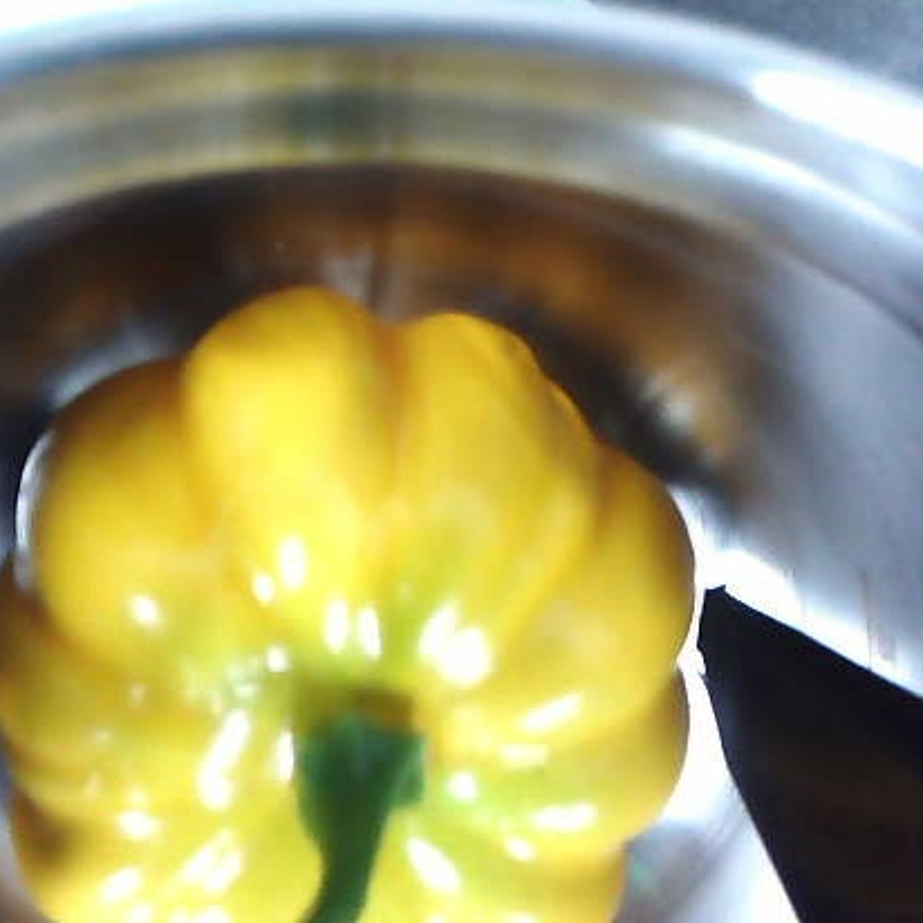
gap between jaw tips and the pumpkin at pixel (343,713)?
27 millimetres.
